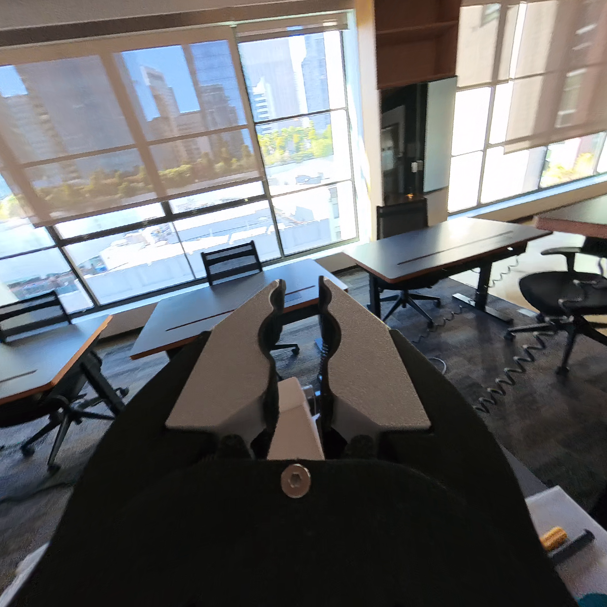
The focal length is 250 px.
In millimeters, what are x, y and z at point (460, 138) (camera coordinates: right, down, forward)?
(2234, -2342, 3624)

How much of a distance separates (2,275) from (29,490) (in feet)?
8.582

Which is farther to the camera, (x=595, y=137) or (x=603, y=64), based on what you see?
(x=595, y=137)

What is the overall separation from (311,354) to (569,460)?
62.30 inches

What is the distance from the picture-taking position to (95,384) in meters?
1.610

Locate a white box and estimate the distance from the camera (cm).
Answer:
(292,423), 64.2 cm

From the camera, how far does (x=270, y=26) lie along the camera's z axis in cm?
249.7

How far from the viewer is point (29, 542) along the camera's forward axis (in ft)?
4.303

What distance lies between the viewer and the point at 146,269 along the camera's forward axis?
3241mm

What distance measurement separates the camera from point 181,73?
2573mm

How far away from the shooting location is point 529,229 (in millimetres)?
1769

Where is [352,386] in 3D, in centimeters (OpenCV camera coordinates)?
(1.4, 2.4, 7.3)

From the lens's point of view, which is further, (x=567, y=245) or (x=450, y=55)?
(x=567, y=245)

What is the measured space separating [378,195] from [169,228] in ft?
8.394

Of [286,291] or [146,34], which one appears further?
[146,34]

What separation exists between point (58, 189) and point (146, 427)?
12.594 ft

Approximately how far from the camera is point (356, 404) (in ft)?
0.225

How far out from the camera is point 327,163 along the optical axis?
3.334 metres
